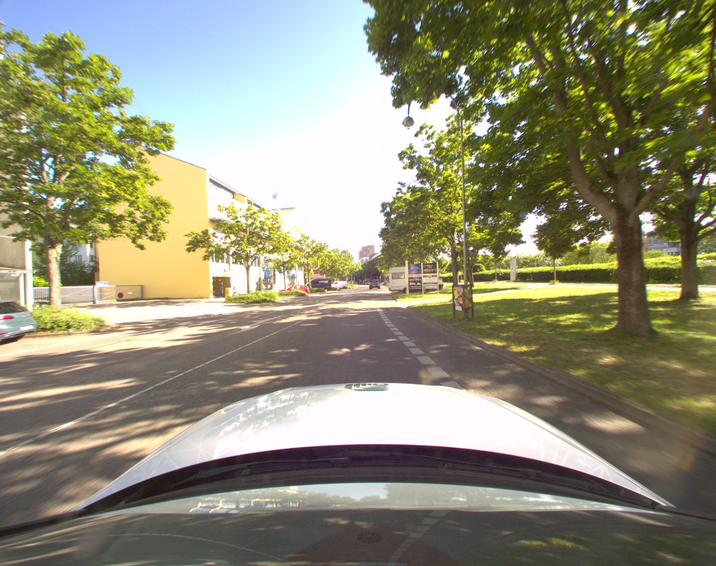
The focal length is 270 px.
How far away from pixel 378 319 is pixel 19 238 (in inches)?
707

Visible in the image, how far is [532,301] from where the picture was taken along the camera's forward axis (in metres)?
14.3

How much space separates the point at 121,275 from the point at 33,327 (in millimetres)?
28034

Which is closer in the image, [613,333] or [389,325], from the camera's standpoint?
[613,333]

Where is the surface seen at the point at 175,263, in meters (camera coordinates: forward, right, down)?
(30.57, -21.39, -2.01)

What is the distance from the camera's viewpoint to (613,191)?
6177 millimetres

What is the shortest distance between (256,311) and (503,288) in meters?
22.4

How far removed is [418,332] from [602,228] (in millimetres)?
17076

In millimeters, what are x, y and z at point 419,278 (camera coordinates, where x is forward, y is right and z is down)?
(23652, 4962, -219)

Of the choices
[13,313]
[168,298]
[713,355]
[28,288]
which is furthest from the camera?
[168,298]

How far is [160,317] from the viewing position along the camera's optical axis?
49.8 feet

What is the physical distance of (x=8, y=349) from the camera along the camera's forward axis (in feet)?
26.3

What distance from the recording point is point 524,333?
6.94 m

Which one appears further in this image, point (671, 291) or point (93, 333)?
point (671, 291)

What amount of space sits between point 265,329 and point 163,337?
3288mm

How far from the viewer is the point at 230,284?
34.0 meters

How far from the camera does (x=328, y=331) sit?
860 centimetres

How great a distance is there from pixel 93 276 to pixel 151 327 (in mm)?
38973

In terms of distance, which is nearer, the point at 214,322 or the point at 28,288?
the point at 214,322

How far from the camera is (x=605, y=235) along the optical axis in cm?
1744

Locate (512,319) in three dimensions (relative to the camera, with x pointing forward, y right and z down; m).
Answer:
(9.16, 5.11, 1.28)

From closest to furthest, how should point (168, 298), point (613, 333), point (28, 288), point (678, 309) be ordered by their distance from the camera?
point (613, 333) < point (678, 309) < point (28, 288) < point (168, 298)

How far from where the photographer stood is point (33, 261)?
50.5ft
